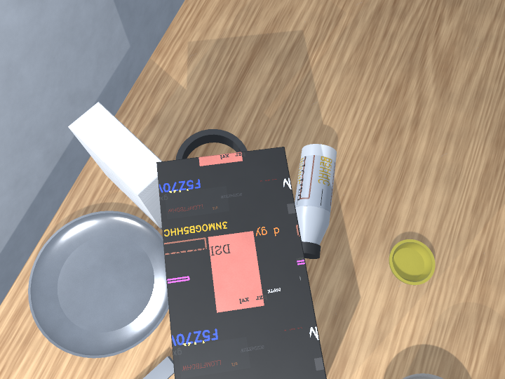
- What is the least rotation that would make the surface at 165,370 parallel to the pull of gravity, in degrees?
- 90°
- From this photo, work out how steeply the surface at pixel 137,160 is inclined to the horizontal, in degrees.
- 0°
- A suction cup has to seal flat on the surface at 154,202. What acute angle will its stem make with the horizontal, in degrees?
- 0°
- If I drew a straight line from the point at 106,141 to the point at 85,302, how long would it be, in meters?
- 0.200 m
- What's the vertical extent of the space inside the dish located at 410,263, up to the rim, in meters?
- 0.013 m
